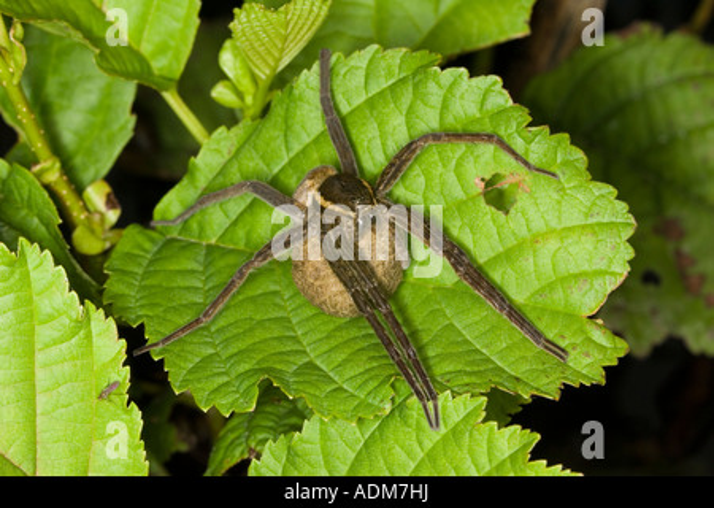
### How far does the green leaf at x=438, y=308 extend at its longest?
61 mm

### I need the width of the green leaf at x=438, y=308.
42 mm

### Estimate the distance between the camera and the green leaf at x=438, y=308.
133 mm

